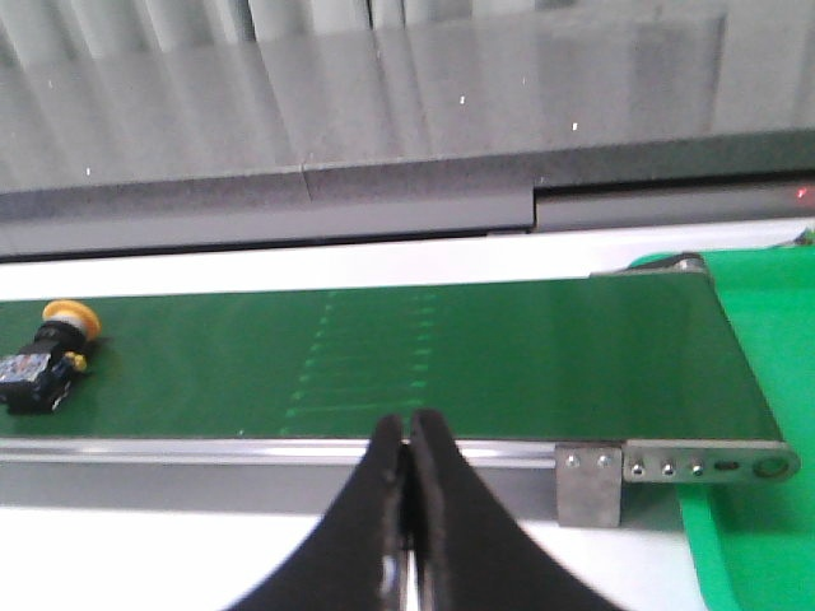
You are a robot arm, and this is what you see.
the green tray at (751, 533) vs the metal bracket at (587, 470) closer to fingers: metal bracket
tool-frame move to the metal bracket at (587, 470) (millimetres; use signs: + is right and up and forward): [91, -125, 166]
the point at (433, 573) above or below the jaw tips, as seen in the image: below
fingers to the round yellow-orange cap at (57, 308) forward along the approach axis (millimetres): 307
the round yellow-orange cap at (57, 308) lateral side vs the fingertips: left
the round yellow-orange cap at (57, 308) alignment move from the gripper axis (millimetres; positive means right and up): [-240, -92]
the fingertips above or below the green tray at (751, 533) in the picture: above
